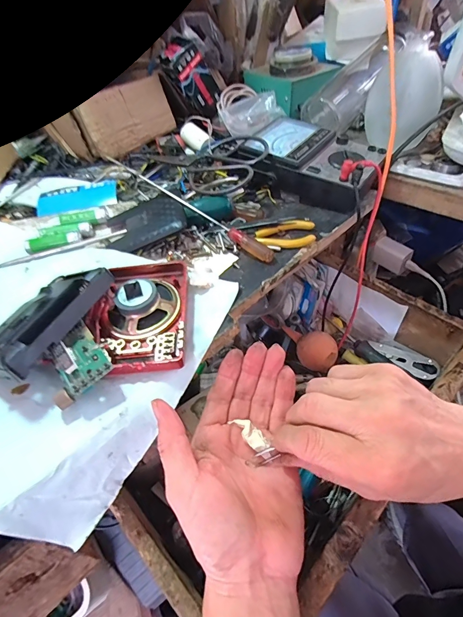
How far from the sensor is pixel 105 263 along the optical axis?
1.237 feet

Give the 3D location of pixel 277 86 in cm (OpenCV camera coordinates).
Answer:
(7.2, -35.2, 54.2)

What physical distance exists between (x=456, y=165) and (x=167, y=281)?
1.227 ft

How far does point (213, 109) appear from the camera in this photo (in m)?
0.559

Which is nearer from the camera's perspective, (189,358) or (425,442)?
(425,442)

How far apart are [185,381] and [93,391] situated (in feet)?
0.244

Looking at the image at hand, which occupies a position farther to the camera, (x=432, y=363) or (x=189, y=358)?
(x=432, y=363)

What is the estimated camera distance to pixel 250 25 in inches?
24.25

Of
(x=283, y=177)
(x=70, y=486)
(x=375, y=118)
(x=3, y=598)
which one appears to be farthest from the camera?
(x=375, y=118)

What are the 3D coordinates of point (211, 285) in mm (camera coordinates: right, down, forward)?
(-21, -24, 347)

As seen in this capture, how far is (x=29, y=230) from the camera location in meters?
0.433

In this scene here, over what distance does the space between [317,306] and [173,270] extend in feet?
0.824

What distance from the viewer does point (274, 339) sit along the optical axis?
496 mm

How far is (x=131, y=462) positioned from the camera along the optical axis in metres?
0.273

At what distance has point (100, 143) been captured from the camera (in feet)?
1.645

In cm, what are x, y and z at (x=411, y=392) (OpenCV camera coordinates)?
(12.2, 5.7, 23.5)

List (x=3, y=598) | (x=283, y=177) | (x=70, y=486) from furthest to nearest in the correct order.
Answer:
1. (x=283, y=177)
2. (x=3, y=598)
3. (x=70, y=486)

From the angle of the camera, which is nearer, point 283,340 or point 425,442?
point 425,442

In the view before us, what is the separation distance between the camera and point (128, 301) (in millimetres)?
309

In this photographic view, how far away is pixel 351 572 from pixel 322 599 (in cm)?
28.4

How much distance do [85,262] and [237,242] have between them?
0.560 feet

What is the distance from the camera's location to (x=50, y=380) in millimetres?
292

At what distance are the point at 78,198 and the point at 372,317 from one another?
1.442ft
